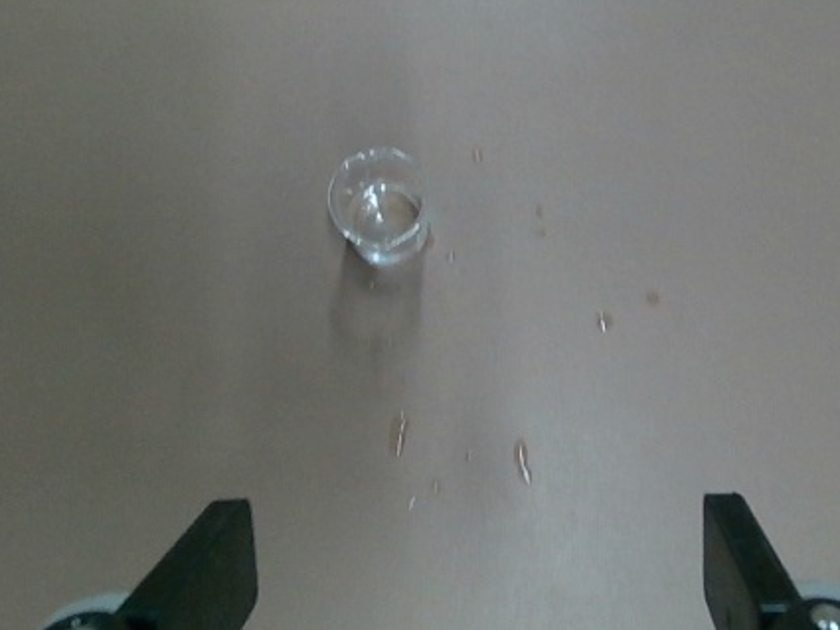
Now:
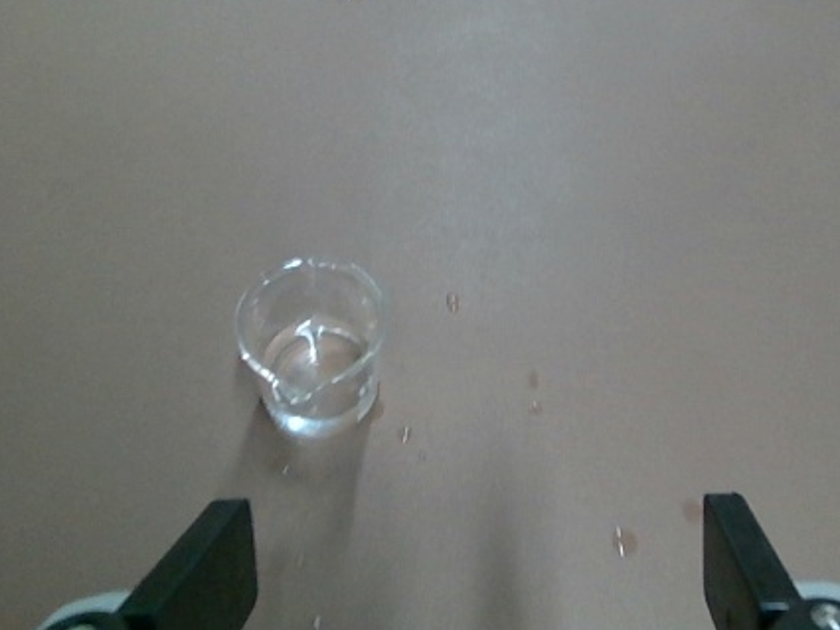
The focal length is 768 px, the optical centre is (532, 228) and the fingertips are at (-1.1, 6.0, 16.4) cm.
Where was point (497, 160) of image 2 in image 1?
[505, 29]
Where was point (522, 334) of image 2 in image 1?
[531, 178]
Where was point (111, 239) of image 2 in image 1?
[217, 126]
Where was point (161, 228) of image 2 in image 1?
[252, 114]
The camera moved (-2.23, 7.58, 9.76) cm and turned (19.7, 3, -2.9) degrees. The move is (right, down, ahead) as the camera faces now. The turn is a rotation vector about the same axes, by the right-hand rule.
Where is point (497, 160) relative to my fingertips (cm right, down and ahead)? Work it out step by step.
In image 1: (505, 29)
Lens distortion: small
Corrected for the turn = (505, 29) rotated by (-19.7, -3, 2.9) degrees = (469, 295)
Parallax in y = 295 - 160 = 135 px
Pixels from centre = 295 - 228 = 67 px
Depth = (focal length * move down - pixels from centre * move ahead) / parallax = (768 * 7.58 - 67 * 9.76) / 135 = (5821.44 - 653.92) / 135 = 5167.52 / 135 = 38.3 cm
Right of the camera = (x - centre x) * depth / focal length = (497 - 532) * 38.3 / 768 = -1.7 cm
Down from the camera = (y - centre y) * depth / focal length = (160 - 228) * 38.3 / 768 = -3.4 cm
From the fingertips = (right, down, depth) - fingertips = (-1.7, -3.4, 38.3) - (-1.1, 6.0, 16.4) = (-0.6, -9.4, 21.9) cm
Would closing now pinch that exact spot? no
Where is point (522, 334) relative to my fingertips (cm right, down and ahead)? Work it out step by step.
In image 1: (531, 178)
Lens distortion: small
Corrected for the turn = (531, 178) rotated by (-19.7, -3, 2.9) degrees = (485, 447)
Parallax in y = 447 - 334 = 113 px
Pixels from centre = 447 - 228 = 219 px
Depth = (focal length * move down - pixels from centre * move ahead) / parallax = (768 * 7.58 - 219 * 9.76) / 113 = (5821.44 - 2137.44) / 113 = 3684 / 113 = 32.6 cm
Right of the camera = (x - centre x) * depth / focal length = (522 - 532) * 32.6 / 768 = -0.4 cm
Down from the camera = (y - centre y) * depth / focal length = (334 - 228) * 32.6 / 768 = 4.5 cm
From the fingertips = (right, down, depth) - fingertips = (-0.4, 4.5, 32.6) - (-1.1, 6.0, 16.4) = (0.7, -1.5, 16.2) cm
Would closing now pinch that exact spot? no
